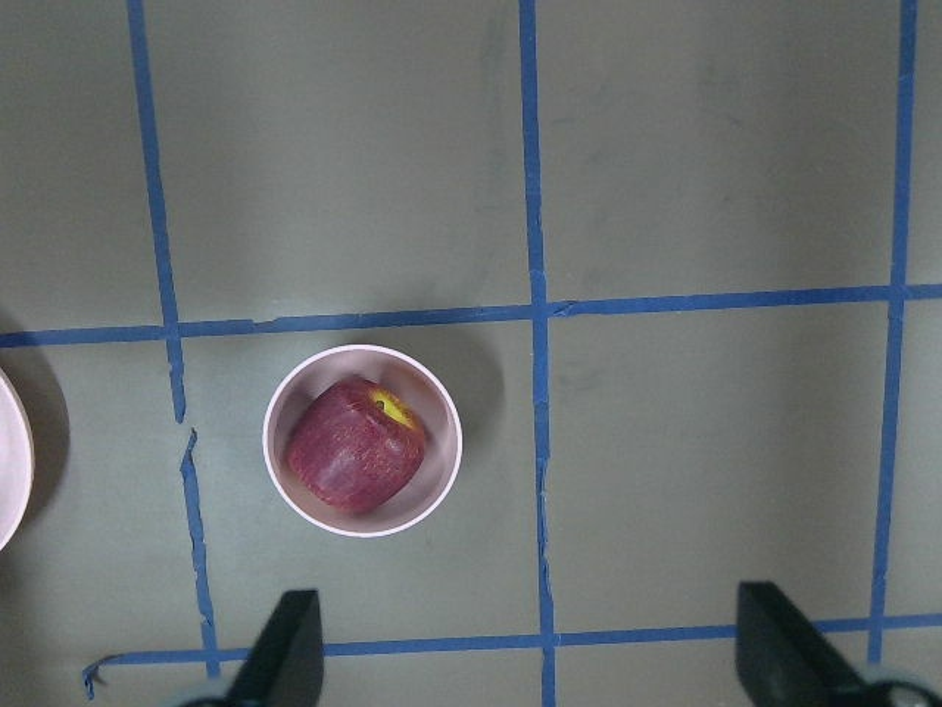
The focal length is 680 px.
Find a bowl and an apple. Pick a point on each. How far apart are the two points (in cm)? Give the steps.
Bowl: pixel (387, 367), depth ≈ 43.8 cm
Apple: pixel (358, 441), depth ≈ 40.9 cm
Offset in the image plane ≈ 4.6 cm
Depth offset = 43.8 - 40.9 = 2.9 cm
Total distance = sqrt(offset in the image plane^2 + depth offset^2) = sqrt(4.6^2 + 2.9^2) = 5.4 cm
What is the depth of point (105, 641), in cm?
48.7
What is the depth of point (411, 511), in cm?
42.8
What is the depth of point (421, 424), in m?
0.437
